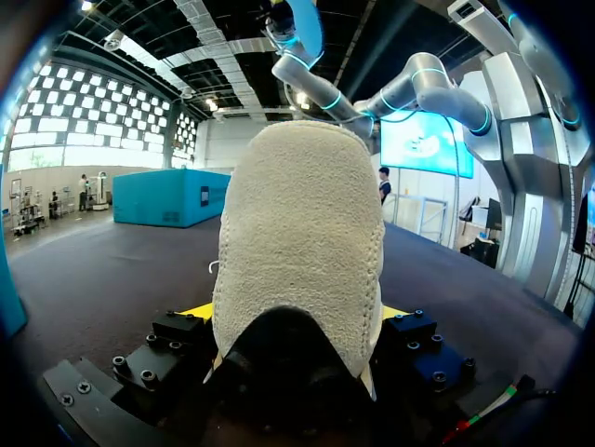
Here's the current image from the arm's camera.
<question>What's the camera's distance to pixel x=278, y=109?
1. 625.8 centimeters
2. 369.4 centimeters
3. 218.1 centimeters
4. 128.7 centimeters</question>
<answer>1.</answer>
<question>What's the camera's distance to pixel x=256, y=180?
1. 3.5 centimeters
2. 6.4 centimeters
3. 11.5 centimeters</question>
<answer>2.</answer>
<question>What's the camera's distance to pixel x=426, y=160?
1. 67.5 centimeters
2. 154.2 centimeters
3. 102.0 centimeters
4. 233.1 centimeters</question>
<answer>2.</answer>
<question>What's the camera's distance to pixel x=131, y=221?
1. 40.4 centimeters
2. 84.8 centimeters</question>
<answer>1.</answer>
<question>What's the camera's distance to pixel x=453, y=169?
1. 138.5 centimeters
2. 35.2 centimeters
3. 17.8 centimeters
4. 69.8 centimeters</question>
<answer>1.</answer>
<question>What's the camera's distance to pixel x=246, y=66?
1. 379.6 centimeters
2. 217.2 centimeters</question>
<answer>1.</answer>
